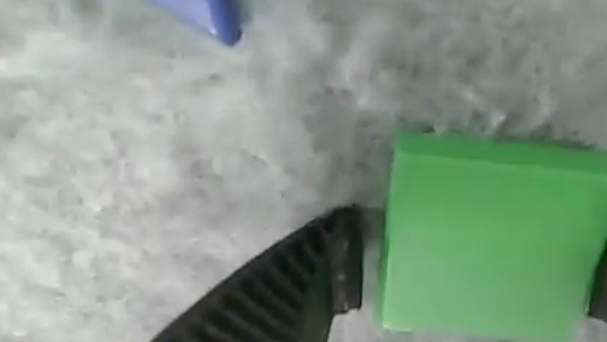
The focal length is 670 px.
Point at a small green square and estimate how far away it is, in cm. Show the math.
Position in the image: (496, 225)
Endpoints: (386, 229), (603, 249)
Apparent size = √((603 - 386)² + (249 - 229)²) = 218 px
Real size ≈ 3.4 cm
Depth = focal length · real size / apparent size = 670 · 3.4 / 218 = 10.4 cm
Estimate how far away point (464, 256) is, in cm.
10.9
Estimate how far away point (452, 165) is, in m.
0.103
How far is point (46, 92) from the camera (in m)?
0.110
